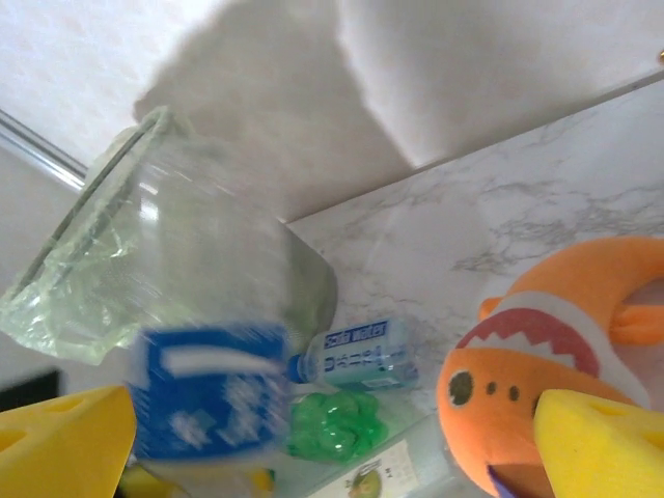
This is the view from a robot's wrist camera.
Query: quick one: wrist camera frame, up or down for the fingers to point at the white label at (388, 476)
Result: Needs to go down.
Query: What is the distance between the camera and the orange fish (centimetres)?
Result: 24.4 cm, roughly.
Query: how far is the white label at (388, 476) in front of gripper along the direction its pointing
Give it in centimetres.
Result: Roughly 12.6 cm ahead of the tips.
Query: The blue-labelled bottle at (367, 357) sits on which side of the fingers, left or right?
Result: Right, no doubt.
Query: How far left/right must the TCP travel to sit in line with the white label at (388, 476) (centimetres)?
Result: For the white label at (388, 476): 3.8 cm right.
Query: how far sideways is the orange fish from the tool tip
Give it in centimetres.
Result: It comes to 12.5 cm right.
